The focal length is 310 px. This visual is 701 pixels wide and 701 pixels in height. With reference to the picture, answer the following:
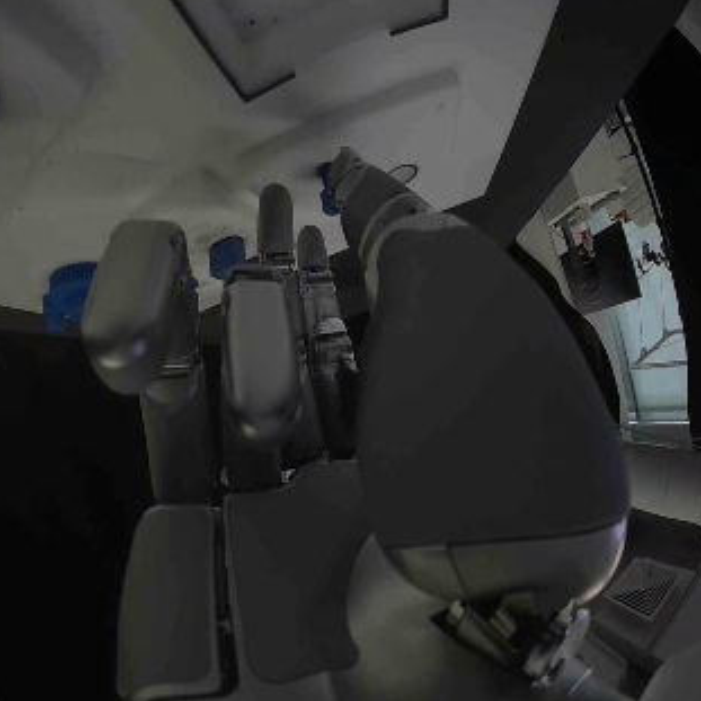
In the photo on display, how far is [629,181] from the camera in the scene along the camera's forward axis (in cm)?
148.9

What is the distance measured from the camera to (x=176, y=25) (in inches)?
2.31

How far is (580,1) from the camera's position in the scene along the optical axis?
2.75 inches

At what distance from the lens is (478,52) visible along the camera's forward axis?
3.81 inches

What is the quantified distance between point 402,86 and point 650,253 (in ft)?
11.93

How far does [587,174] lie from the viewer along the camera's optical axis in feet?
3.83

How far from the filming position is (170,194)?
126mm

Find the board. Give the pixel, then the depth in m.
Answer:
(138, 34), 0.055 m

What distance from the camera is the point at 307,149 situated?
0.13 m

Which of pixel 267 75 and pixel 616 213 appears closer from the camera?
pixel 267 75

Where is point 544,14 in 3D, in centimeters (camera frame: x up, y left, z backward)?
(11.4, -8.4, -7.8)

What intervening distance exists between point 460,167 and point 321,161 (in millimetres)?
115

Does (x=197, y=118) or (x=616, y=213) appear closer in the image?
(x=197, y=118)

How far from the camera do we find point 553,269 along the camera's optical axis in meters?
1.40

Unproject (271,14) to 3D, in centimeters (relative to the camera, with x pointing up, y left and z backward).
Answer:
(6.7, 2.2, -5.6)

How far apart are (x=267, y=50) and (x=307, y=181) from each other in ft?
0.28

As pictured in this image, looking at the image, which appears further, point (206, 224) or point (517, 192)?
point (517, 192)

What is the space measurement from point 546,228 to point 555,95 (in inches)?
63.96
